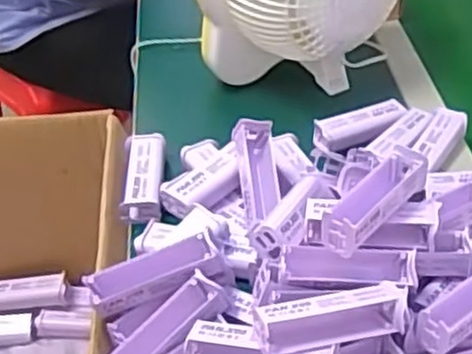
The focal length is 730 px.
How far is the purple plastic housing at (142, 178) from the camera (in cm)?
68.4
